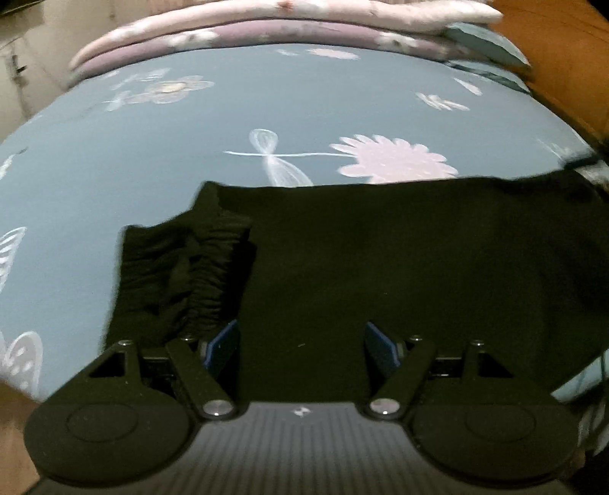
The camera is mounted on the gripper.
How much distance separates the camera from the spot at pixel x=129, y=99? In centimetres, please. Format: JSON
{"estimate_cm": 45.2}
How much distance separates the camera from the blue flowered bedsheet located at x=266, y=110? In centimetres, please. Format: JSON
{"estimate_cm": 36.6}
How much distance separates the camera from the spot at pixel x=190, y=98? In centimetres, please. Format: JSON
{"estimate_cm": 41.4}
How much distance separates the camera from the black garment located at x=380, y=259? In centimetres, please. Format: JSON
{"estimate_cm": 19.0}
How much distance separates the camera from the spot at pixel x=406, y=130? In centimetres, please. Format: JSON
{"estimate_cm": 35.1}
